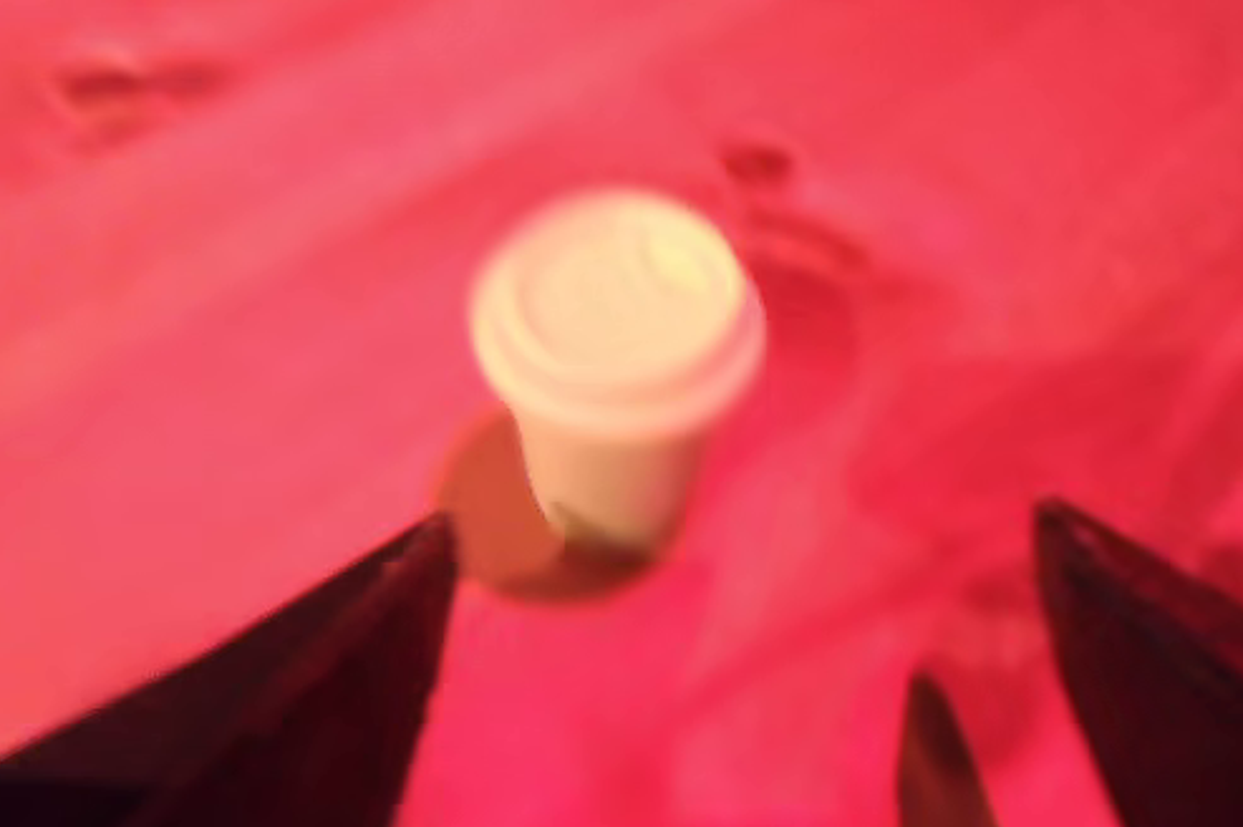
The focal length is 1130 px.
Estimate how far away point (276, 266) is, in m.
0.199
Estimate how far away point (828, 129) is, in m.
0.237
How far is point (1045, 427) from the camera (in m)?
0.186
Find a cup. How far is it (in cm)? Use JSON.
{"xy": [616, 318], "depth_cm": 13.5}
